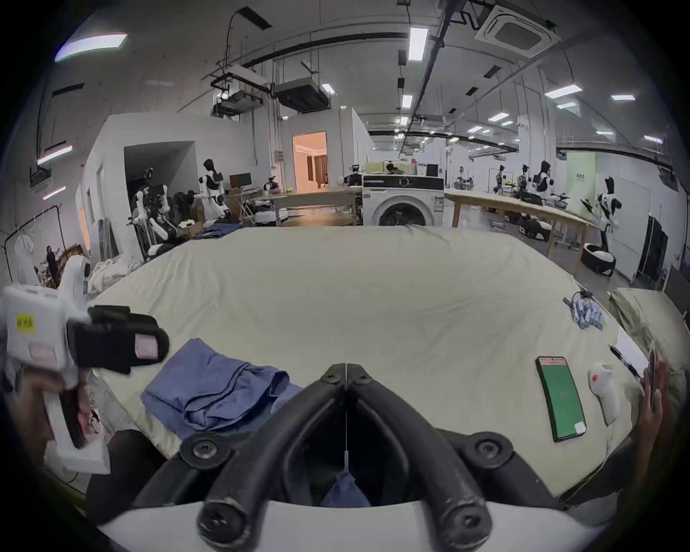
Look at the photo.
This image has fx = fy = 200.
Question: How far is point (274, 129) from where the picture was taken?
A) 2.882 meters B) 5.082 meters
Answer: B)

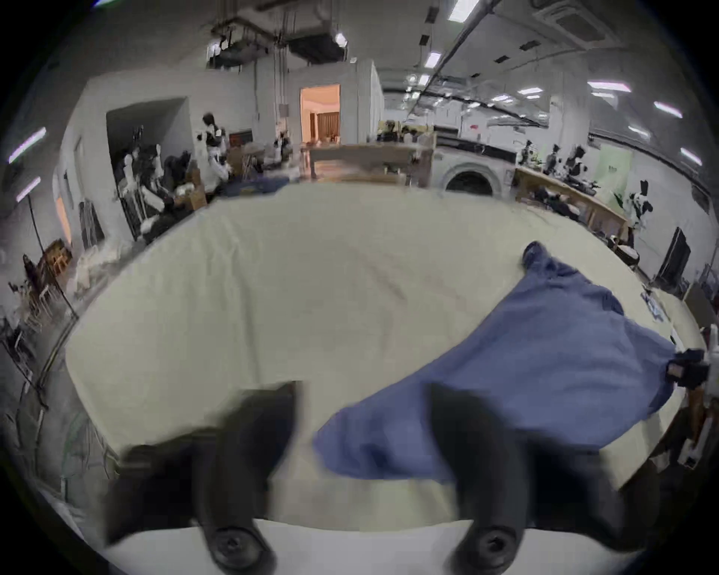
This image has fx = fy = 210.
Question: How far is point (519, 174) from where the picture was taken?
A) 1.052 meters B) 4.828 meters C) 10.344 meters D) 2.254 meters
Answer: A)

